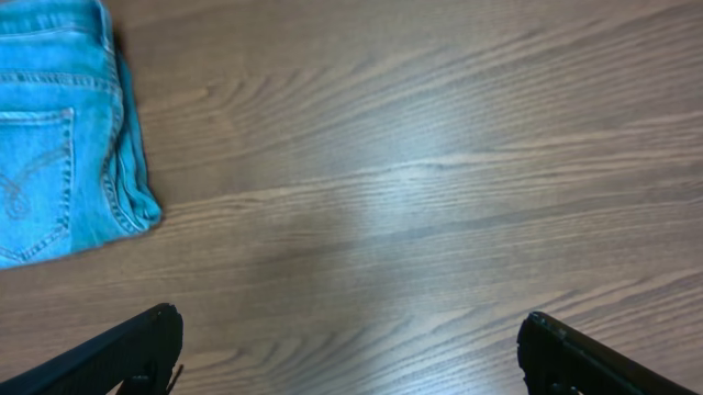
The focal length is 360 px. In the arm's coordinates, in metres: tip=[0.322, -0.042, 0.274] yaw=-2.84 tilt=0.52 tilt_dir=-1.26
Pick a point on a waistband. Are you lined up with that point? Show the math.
Waistband: at (23, 23)
Spot straight below the gripper: (353, 246)
Gap right in the picture ~ -0.308 m
Gap up in the picture ~ 0.208 m
Picture right, in the arm's axes = (cos(yaw), sin(yaw)) = (cos(-2.84), sin(-2.84)) = (-0.955, -0.297)
Picture up, in the arm's axes = (-sin(yaw), cos(yaw)) = (0.297, -0.955)
Move = gap right * picture right + gap up * picture up = -0.308 * (-0.955, -0.297) + 0.208 * (0.297, -0.955) = (0.356, -0.107) m
Target = tip + move = (0.322, -0.042) + (0.356, -0.107) = (0.678, -0.149) m
Length of the move = sqrt(0.356**2 + (-0.107)**2) = 0.372 m
Lined up (within 0.02 m)? 0.372 >= 0.02, so no
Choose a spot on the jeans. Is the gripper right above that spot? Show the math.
Jeans: at (77, 199)
Spot straight below the gripper: (353, 246)
Gap right in the picture ~ -0.252 m
Gap up in the picture ~ 0.045 m
Picture right, in the arm's axes = (cos(yaw), sin(yaw)) = (cos(-2.84), sin(-2.84)) = (-0.955, -0.297)
Picture up, in the arm's axes = (-sin(yaw), cos(yaw)) = (0.297, -0.955)
Move = gap right * picture right + gap up * picture up = -0.252 * (-0.955, -0.297) + 0.045 * (0.297, -0.955) = (0.254, 0.032) m
Target = tip + move = (0.322, -0.042) + (0.254, 0.032) = (0.576, -0.010) m
Length of the move = sqrt(0.254**2 + 0.032**2) = 0.256 m
Lined up (within 0.02 m)? 0.256 >= 0.02, so no
